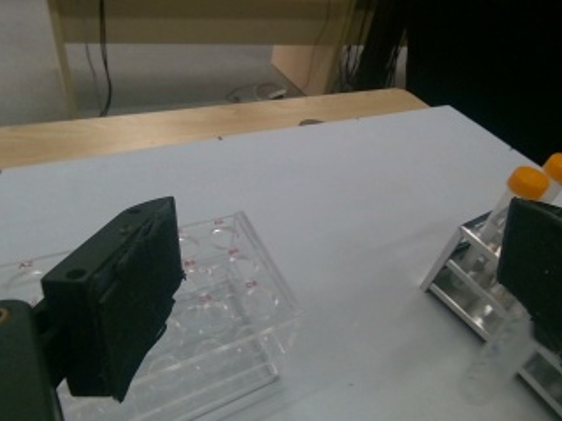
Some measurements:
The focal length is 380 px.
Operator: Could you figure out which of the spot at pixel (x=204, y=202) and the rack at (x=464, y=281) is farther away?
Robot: The spot at pixel (x=204, y=202).
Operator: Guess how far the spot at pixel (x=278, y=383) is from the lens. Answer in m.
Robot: 0.236 meters.
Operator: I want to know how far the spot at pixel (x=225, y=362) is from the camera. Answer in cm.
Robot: 21.8 centimeters.
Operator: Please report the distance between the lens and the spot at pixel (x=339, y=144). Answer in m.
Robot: 0.457 meters.
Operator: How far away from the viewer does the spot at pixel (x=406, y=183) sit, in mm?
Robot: 421 millimeters.
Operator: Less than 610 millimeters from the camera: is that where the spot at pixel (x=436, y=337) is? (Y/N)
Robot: Y.
